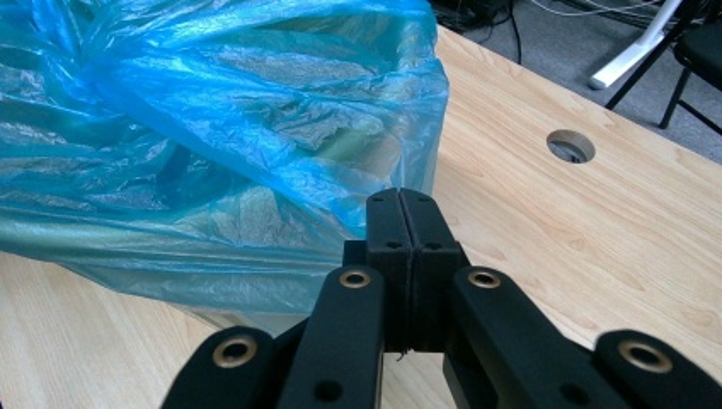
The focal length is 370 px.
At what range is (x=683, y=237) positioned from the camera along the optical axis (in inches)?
13.00

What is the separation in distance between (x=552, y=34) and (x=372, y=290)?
1.892m

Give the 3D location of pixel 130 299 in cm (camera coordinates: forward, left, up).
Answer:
(30.0, 18.8, -7.8)

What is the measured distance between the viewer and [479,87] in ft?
1.483

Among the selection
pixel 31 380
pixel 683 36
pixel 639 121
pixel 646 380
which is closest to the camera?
pixel 646 380

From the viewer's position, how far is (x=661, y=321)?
0.943 feet

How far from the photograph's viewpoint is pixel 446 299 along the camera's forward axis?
7.7 centimetres

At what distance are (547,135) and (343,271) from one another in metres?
0.401

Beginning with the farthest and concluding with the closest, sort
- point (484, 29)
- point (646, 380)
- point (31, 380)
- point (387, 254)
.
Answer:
point (484, 29) > point (31, 380) > point (387, 254) > point (646, 380)

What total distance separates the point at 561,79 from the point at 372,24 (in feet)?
4.894

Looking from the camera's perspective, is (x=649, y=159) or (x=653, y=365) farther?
(x=649, y=159)

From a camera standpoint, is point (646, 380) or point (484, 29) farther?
point (484, 29)

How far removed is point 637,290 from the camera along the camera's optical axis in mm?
302

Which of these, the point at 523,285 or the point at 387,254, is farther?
the point at 523,285

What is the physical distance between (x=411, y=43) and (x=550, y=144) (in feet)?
0.892

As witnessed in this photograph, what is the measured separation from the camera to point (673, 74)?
144.3cm

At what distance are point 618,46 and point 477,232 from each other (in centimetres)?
170.0

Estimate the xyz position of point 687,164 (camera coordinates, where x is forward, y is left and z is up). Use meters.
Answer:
(0.380, -0.338, 0.041)

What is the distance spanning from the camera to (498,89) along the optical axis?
449mm

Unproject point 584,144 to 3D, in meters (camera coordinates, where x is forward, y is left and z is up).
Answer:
(0.398, -0.243, 0.065)

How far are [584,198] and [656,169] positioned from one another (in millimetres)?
93

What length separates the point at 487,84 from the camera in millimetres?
455

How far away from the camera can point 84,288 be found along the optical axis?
1.003ft
